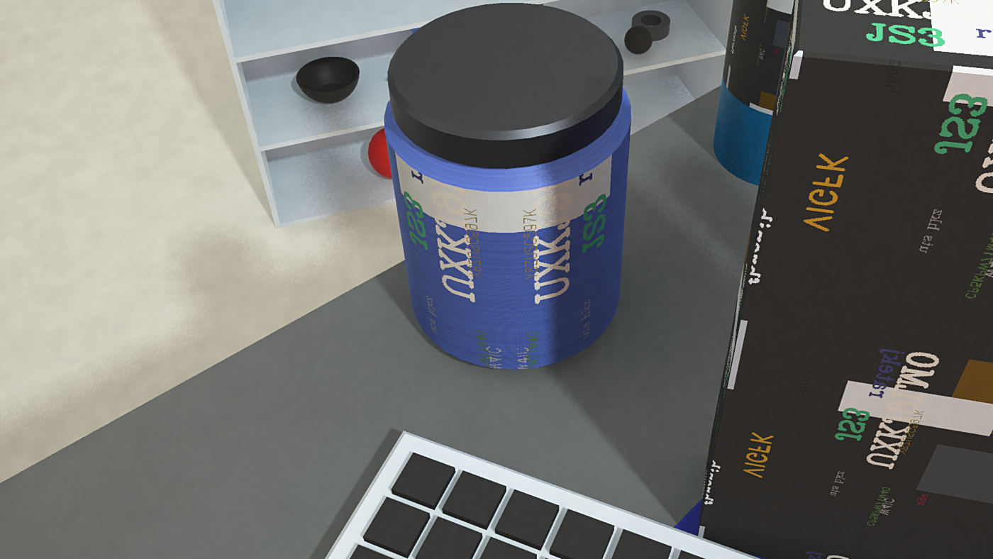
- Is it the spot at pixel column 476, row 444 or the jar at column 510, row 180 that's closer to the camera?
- the jar at column 510, row 180
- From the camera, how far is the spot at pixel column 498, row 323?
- roughly 36 cm
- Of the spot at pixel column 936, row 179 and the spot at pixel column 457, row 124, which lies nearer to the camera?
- the spot at pixel column 936, row 179
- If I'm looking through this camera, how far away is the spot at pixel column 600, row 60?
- roughly 33 cm
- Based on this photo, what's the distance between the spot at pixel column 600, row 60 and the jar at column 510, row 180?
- roughly 5 cm
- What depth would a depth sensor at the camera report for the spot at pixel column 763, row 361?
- roughly 26 cm
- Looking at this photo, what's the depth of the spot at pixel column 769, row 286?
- roughly 24 cm
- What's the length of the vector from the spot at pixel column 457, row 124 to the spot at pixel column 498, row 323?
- roughly 8 cm
